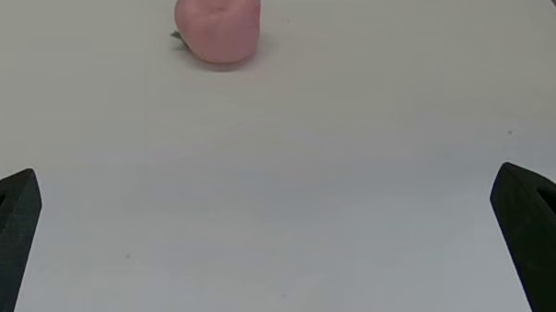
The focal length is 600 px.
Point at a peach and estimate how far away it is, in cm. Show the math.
Location: (219, 3)
Edges: (175, 18), (259, 18)
Span in the image = 259 - 175 = 84 px
Actual span ~ 5.9 cm
Depth = focal length * actual span / span in the image = 600 * 5.9 / 84 = 42.1 cm
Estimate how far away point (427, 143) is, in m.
0.376
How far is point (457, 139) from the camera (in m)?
0.378
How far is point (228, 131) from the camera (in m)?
0.383
